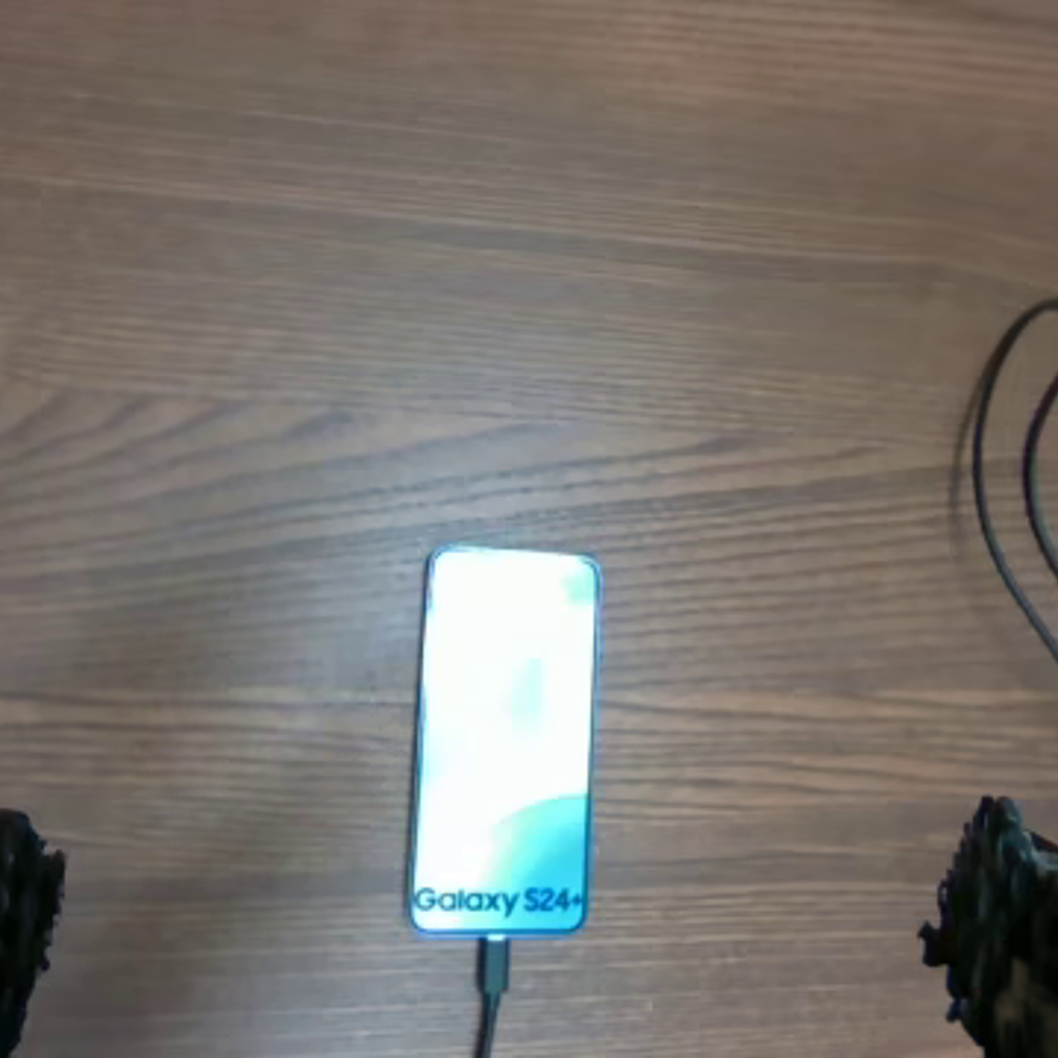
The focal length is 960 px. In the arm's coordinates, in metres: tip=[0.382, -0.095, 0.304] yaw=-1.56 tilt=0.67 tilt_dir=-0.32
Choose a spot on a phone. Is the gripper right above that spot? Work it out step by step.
Phone: at (515, 601)
Spot straight below the gripper: (317, 739)
Gap right in the picture: about 0.081 m
Gap up in the picture: about 0.059 m
Picture right, in the arm's axes = (cos(yaw), sin(yaw)) = (cos(-1.56), sin(-1.56)) = (0.011, -1.000)
Picture up, in the arm's axes = (-sin(yaw), cos(yaw)) = (1.000, 0.011)
Move = gap right * picture right + gap up * picture up = 0.081 * (0.011, -1.000) + 0.059 * (1.000, 0.011) = (0.060, -0.080) m
Target = tip + move = (0.382, -0.095) + (0.060, -0.080) = (0.442, -0.175) m
Length of the move = sqrt(0.060^2 + (-0.080)^2) = 0.100 m
Lined up (within 0.02 m)? 0.100 >= 0.02, so no
